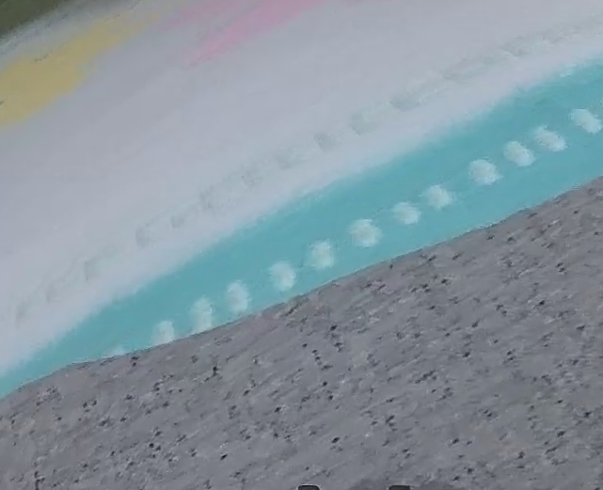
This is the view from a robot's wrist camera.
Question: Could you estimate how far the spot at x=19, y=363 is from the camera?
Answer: It's roughly 31.0 centimeters from the lens.

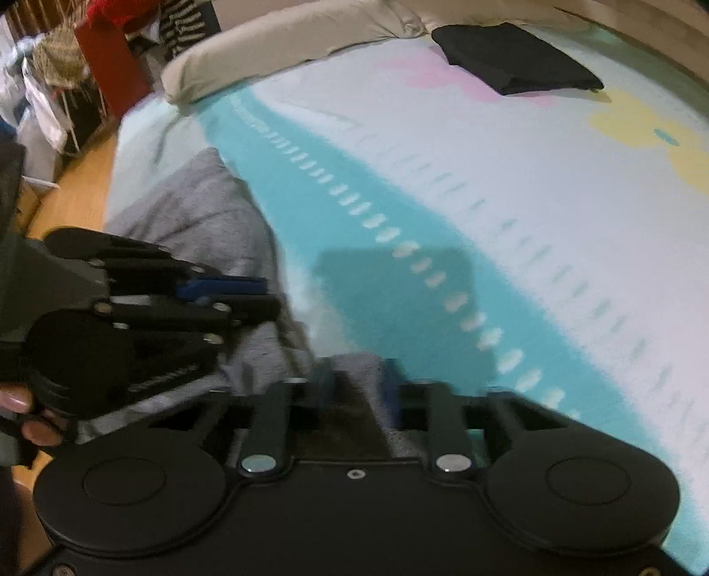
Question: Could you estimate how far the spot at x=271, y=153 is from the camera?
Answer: It's roughly 31.1 centimeters from the lens.

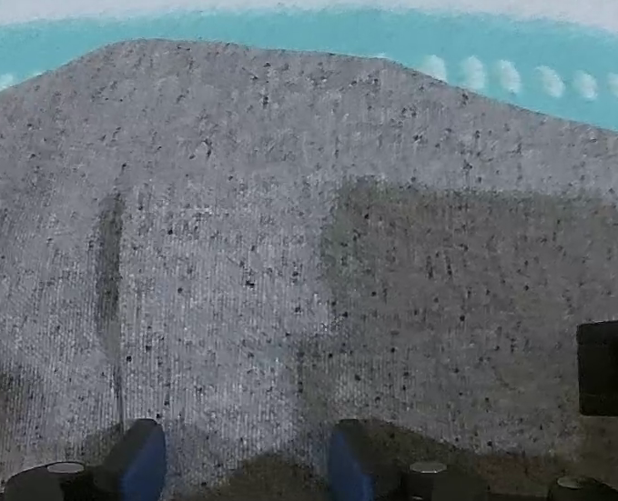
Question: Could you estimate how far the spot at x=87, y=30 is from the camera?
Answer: It's roughly 27.6 centimeters from the lens.

